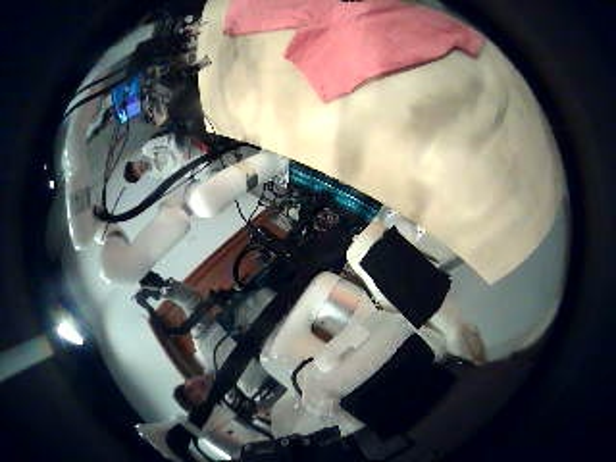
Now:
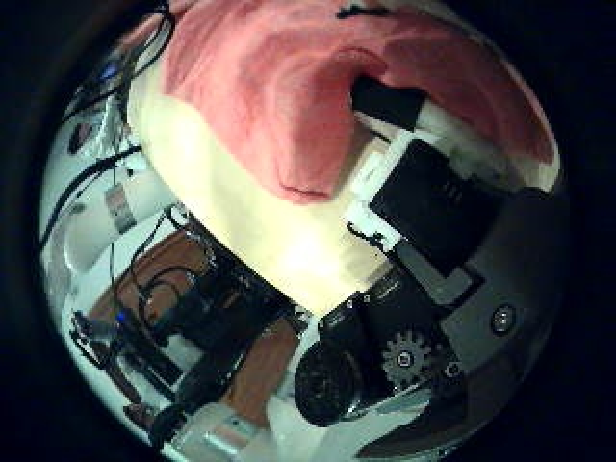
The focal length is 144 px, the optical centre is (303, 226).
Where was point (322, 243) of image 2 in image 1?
[381, 151]
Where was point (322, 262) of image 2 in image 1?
[383, 161]
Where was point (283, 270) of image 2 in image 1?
[367, 175]
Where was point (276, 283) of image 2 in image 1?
[362, 189]
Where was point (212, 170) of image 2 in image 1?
[330, 135]
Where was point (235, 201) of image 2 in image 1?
[343, 145]
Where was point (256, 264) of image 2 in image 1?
[351, 179]
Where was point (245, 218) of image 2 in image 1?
[348, 152]
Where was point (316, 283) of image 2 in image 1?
[383, 176]
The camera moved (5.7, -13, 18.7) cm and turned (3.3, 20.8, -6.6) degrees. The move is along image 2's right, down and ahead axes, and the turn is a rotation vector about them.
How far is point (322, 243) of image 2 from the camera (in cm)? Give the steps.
Same point in image 1: (381, 151)
Lens distortion: too large to triangulate
Depth by eye ≈ 10.2 cm
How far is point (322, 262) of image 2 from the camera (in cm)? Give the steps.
Same point in image 1: (383, 161)
Lens distortion: too large to triangulate
Depth by eye ≈ 11.3 cm
